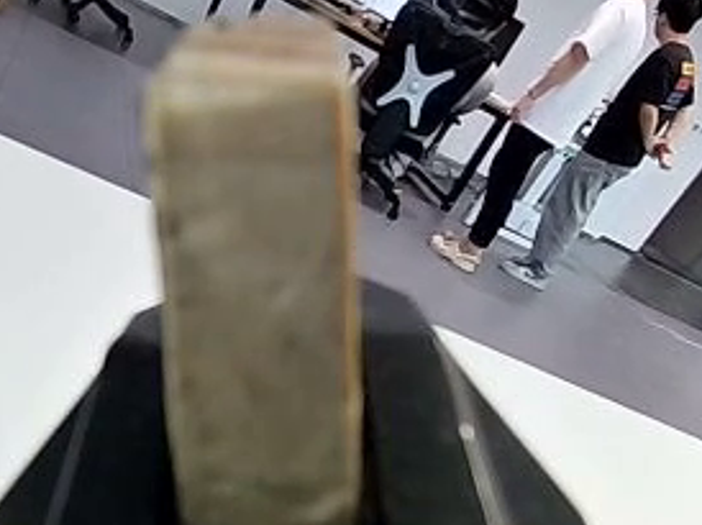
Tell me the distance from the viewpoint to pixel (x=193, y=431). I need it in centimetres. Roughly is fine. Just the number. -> 6
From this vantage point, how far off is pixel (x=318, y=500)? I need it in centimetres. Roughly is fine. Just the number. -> 6
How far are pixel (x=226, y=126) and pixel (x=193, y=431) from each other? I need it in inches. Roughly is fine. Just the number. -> 1
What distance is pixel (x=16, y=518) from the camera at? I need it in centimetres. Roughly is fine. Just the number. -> 6
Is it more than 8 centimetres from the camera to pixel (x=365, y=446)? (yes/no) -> No.
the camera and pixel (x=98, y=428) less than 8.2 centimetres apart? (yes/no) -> Yes.
